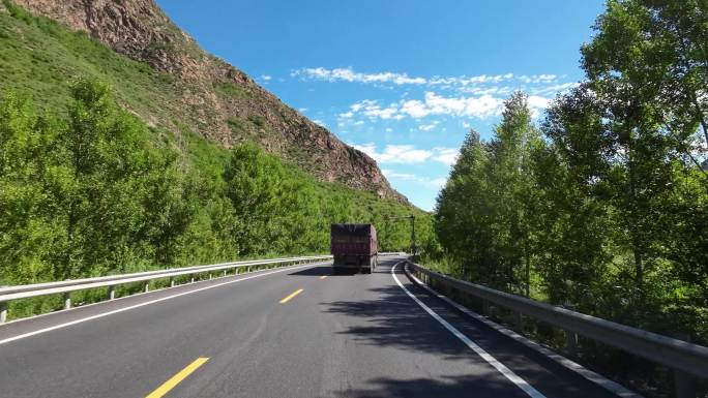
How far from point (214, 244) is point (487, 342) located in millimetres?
29464

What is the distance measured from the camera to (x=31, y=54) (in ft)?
172

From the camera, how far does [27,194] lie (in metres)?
15.3

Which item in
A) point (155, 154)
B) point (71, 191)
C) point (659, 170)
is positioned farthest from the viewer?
point (155, 154)

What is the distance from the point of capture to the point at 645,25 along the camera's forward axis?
38.4 ft

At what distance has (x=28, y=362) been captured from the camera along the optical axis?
5.68m

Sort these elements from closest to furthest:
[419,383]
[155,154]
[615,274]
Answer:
[419,383] < [615,274] < [155,154]

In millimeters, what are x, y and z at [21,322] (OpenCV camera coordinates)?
(-6482, 2399, 8781)

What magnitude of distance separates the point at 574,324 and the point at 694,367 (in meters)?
2.19

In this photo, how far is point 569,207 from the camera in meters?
14.6

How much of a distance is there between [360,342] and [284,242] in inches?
1940

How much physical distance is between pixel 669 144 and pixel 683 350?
8.76 metres

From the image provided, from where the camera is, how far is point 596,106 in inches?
538

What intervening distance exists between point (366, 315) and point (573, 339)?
4529 millimetres

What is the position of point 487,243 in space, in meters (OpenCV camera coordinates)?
(7.93, 2.65, 26.89)

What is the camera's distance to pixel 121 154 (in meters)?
23.2

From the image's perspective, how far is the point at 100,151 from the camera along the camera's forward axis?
21.3 meters

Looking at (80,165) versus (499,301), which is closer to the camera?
(499,301)

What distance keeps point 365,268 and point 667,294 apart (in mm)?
18869

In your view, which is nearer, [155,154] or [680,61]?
[680,61]

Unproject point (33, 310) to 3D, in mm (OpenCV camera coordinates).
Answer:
(-7972, 2782, 11219)

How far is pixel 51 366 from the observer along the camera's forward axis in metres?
5.48

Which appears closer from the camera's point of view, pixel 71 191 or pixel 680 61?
pixel 680 61
